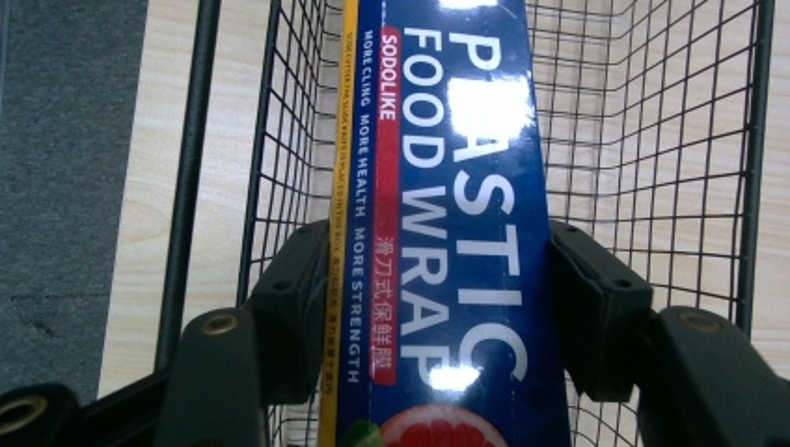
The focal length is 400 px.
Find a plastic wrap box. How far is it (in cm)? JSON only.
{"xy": [448, 231], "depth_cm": 7.6}
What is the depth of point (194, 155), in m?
0.079
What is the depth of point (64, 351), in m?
0.783
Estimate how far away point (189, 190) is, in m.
0.079
